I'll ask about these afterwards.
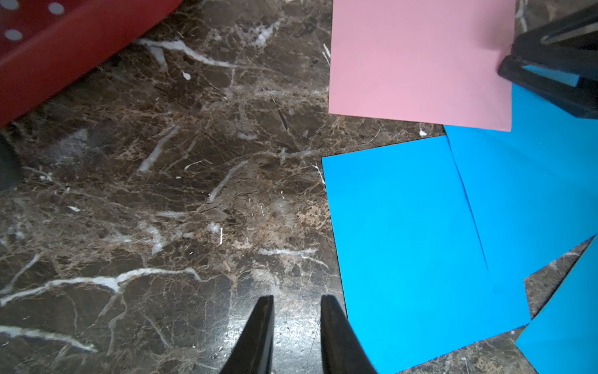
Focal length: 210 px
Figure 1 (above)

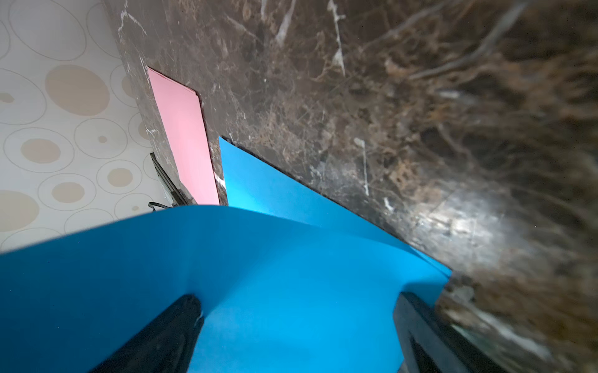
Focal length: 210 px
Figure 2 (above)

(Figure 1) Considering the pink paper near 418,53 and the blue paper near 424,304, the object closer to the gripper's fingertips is the blue paper.
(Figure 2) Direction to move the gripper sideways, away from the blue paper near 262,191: right.
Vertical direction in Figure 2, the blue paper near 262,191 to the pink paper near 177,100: up.
